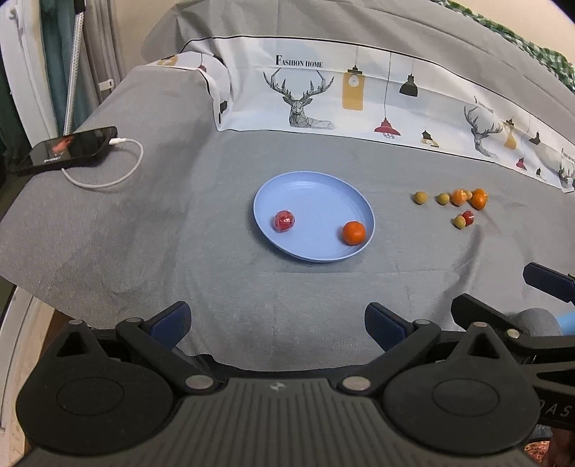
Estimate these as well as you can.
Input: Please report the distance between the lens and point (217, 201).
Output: ~46.0 centimeters.
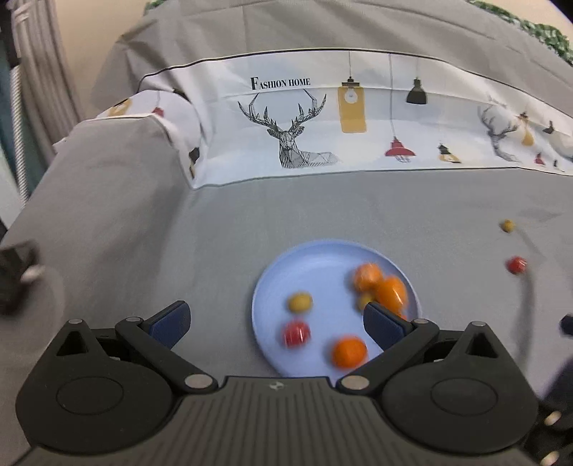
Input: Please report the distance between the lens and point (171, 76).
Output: ~47.1 centimeters.
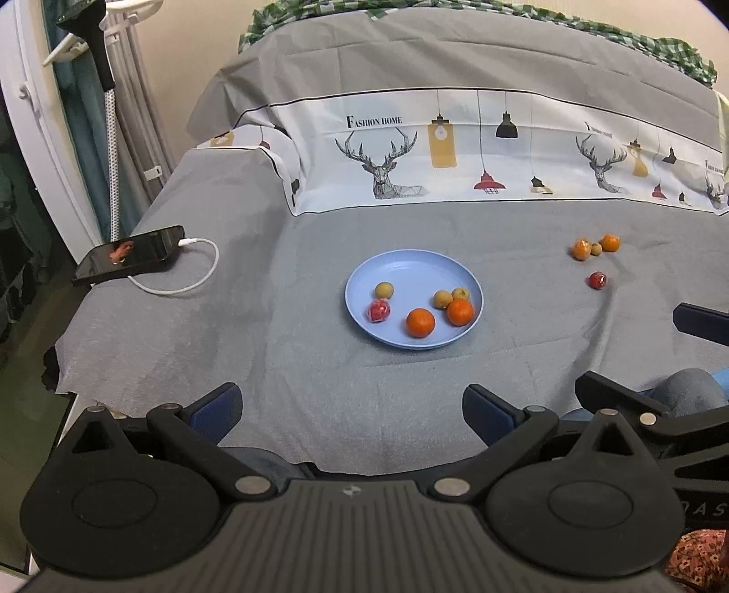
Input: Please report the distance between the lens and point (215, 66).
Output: ~77.2 centimeters.
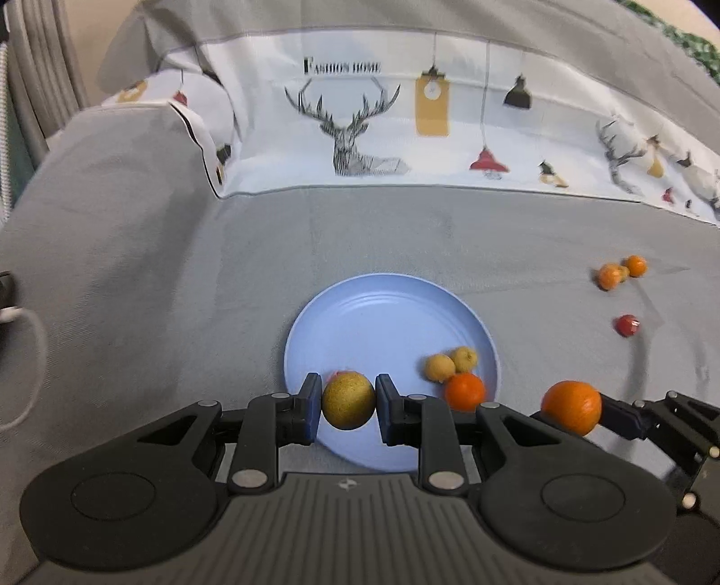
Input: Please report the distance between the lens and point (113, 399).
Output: ~20.5 centimeters.
